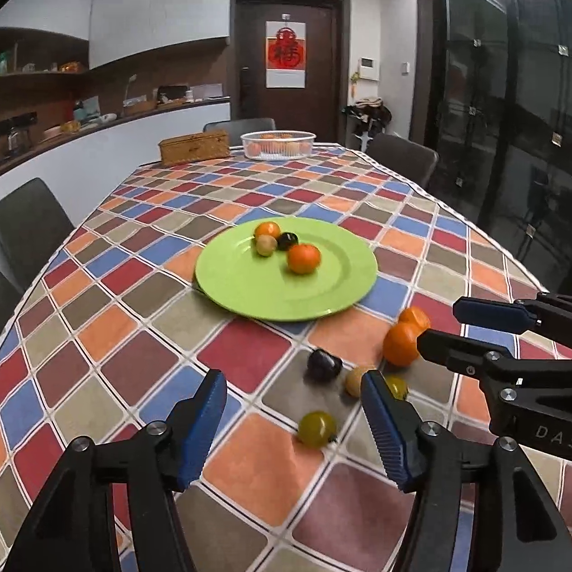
If an editor dragged the two together until they overlapped, respecting occlusion by depth, which of the tan round fruit @ (x=265, y=242) or the dark round fruit @ (x=323, y=367) would stay fully visible?
Answer:
The dark round fruit.
If the camera wanted to lean toward the checkered cloth @ (x=114, y=336), which way would it lean, right or left?
Answer:
Left.
